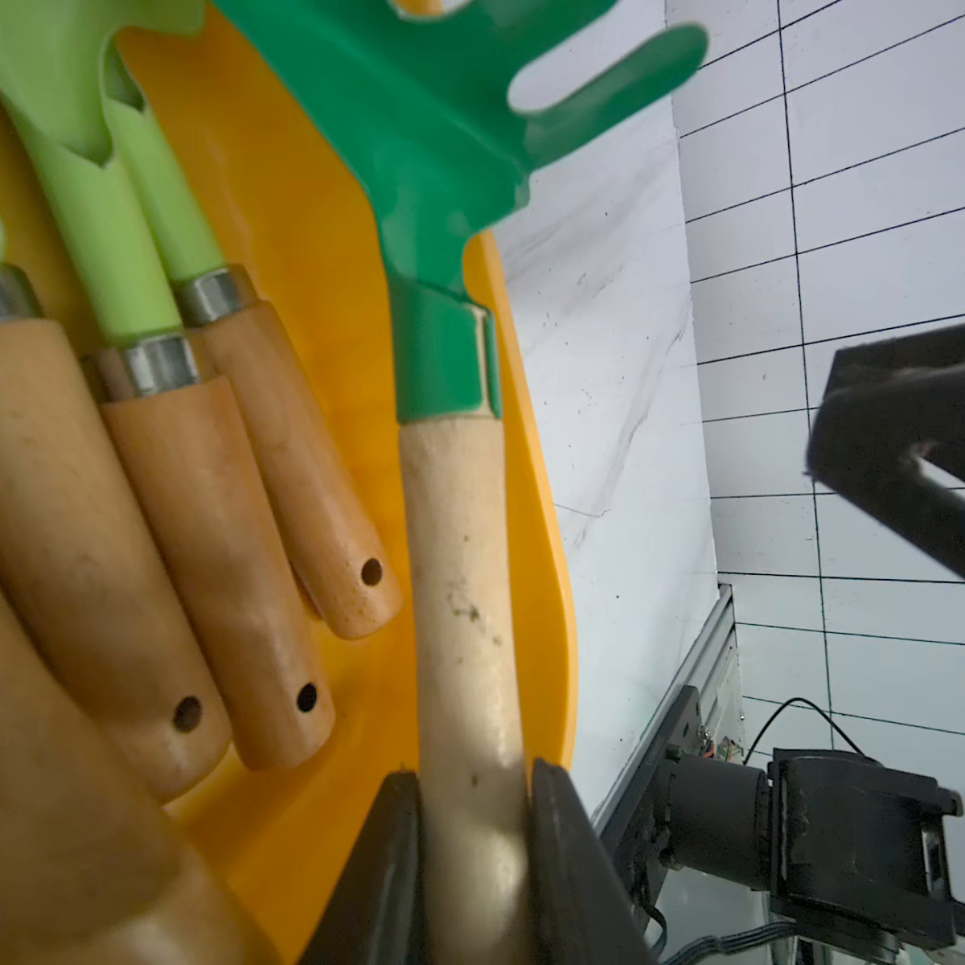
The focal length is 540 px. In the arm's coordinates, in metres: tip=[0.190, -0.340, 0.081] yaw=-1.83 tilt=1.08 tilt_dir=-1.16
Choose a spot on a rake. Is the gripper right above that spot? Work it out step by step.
Rake: at (458, 585)
Spot straight below the gripper: (317, 746)
Error right in the image: about -0.020 m (measured parallel to the ground, though from here the point appears right of the landing spot)
Error up in the image: about 0.034 m
Image right, in the arm's axes = (cos(yaw), sin(yaw)) = (cos(-1.83), sin(-1.83)) = (-0.256, -0.967)
Image up, in the arm's axes = (-sin(yaw), cos(yaw)) = (0.967, -0.256)
Move = error right * image right + error up * image up = -0.020 * (-0.256, -0.967) + 0.034 * (0.967, -0.256) = (0.038, 0.011) m
Target = tip + move = (0.190, -0.340) + (0.038, 0.011) = (0.228, -0.329) m
Length of the move = sqrt(0.038^2 + 0.011^2) = 0.040 m
Lined up (within 0.02 m)? 0.040 >= 0.02, so no
